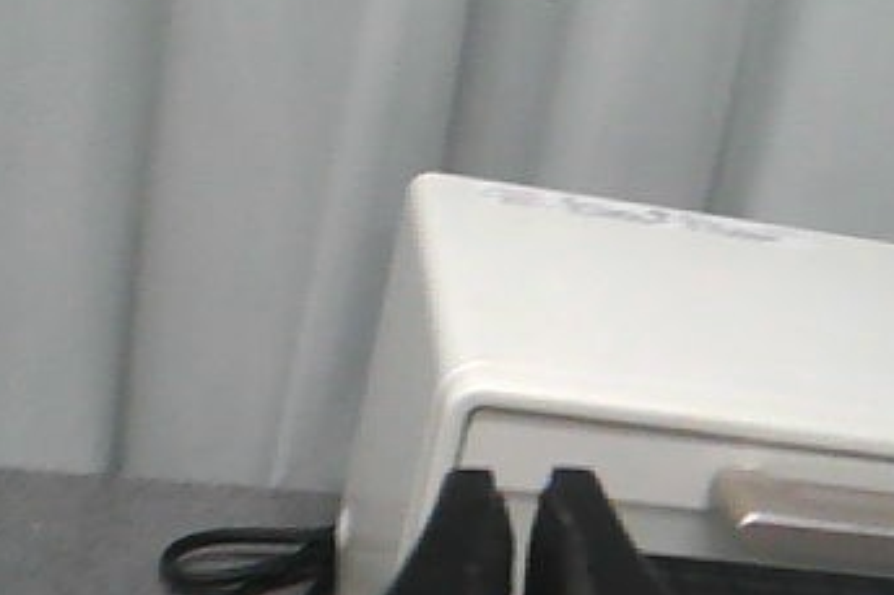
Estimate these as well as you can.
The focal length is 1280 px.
Question: How far ahead of the fingertips, in the direction they point, is the oven at 835,409?
Answer: Moving straight along its axis, the tool tip reaches the level of the oven at 835,409 after 23.9 centimeters.

Question: Gripper needs to go left or right to reach the oven at 835,409?
Answer: Horizontally, the oven at 835,409 is offset from the gripper to the right.

